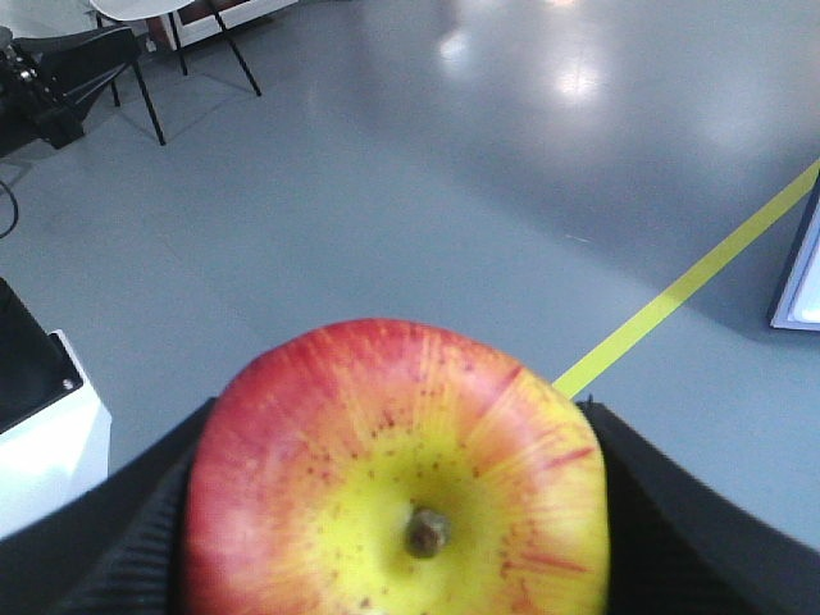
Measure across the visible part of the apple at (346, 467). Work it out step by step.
Actual size ≈ 6.0 cm
Opposite edges: (192, 467), (602, 467)
Size in pixels = 602 - 192 = 410 px
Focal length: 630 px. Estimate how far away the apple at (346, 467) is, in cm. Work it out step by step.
Depth = focal length * actual size / size in pixels = 630 * 6.0 / 410 = 9.2 cm
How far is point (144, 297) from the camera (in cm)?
181.5
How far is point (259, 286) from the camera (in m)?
1.793
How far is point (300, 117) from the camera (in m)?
2.534
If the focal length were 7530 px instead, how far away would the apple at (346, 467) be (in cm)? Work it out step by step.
Depth = focal length * actual size / size in pixels = 7530 * 6.0 / 410 = 110.2 cm
